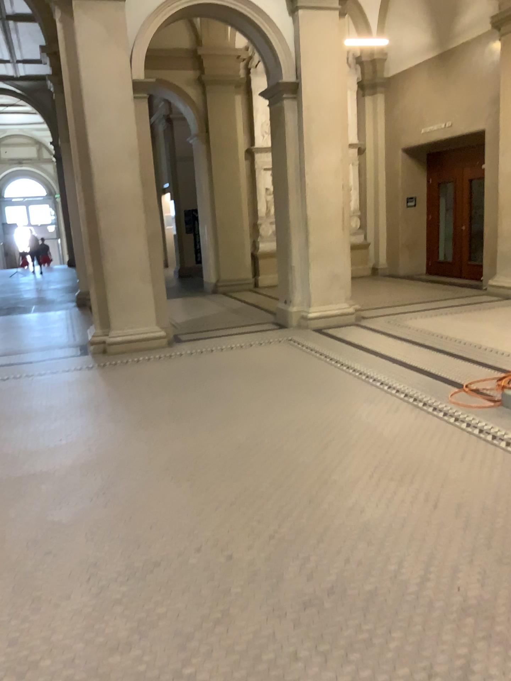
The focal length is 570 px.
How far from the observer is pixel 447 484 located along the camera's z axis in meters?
3.16

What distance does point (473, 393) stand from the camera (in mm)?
4559

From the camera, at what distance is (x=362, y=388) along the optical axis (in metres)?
4.91

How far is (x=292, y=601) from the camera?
2.27 meters

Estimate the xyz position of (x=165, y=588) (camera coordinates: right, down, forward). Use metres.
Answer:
(-0.38, 1.08, 2.40)

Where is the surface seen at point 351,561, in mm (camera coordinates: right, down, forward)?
(428, 1009, 2510)

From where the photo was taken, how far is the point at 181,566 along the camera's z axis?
100 inches

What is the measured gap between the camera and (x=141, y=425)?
433 cm

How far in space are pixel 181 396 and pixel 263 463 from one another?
1.59 meters

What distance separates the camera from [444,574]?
2381 millimetres

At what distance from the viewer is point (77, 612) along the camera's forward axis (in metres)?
2.27

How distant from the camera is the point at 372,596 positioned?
89.6 inches

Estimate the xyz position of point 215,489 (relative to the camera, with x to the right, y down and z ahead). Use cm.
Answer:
(-22, 90, 326)

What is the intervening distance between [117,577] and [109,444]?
1591mm

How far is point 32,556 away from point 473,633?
1.95 meters

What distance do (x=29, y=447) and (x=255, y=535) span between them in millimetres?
2033

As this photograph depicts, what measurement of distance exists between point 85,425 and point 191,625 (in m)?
2.48
